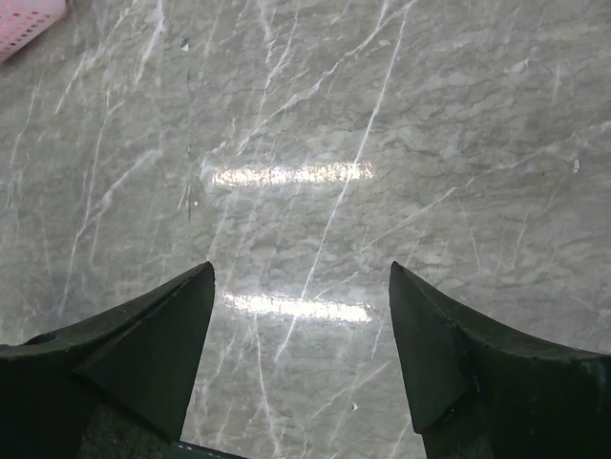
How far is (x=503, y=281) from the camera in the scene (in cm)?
28.7

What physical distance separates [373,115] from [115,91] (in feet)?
0.95

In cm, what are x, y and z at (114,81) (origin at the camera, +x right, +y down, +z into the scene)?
(-22.0, -16.1, 41.2)

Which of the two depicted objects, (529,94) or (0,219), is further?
(0,219)

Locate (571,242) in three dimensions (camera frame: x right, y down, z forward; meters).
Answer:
(0.188, 0.011, 0.270)

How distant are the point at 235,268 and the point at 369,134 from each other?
0.586 ft

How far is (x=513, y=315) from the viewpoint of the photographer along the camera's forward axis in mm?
285

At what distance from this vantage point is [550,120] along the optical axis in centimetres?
27.2

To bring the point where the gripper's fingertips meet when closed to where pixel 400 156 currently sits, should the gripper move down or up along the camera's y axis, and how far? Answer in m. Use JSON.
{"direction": "up", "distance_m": 0.077}

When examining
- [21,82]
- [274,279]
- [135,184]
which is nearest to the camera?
[274,279]

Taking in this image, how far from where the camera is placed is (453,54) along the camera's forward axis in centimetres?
29.3

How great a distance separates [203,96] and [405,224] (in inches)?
9.20

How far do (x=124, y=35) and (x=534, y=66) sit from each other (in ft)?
1.32

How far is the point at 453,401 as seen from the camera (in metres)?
0.08

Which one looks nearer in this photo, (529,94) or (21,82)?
(529,94)

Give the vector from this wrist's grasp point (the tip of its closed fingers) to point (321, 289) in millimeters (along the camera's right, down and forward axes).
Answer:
(13, 37, 188)

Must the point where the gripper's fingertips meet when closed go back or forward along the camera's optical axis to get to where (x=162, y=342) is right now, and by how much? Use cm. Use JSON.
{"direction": "back", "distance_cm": 4.8}

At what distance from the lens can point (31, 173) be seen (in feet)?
1.52

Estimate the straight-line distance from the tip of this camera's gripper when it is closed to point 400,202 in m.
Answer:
0.18

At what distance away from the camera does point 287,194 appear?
345mm

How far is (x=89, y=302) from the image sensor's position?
0.44 meters

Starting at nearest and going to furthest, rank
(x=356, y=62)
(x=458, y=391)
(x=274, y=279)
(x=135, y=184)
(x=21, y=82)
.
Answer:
(x=458, y=391)
(x=356, y=62)
(x=274, y=279)
(x=135, y=184)
(x=21, y=82)

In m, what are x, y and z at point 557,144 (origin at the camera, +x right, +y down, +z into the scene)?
(0.178, -0.060, 0.271)

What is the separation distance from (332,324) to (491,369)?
0.28m

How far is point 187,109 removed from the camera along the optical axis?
1.246 feet

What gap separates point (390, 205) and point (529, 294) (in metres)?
0.12
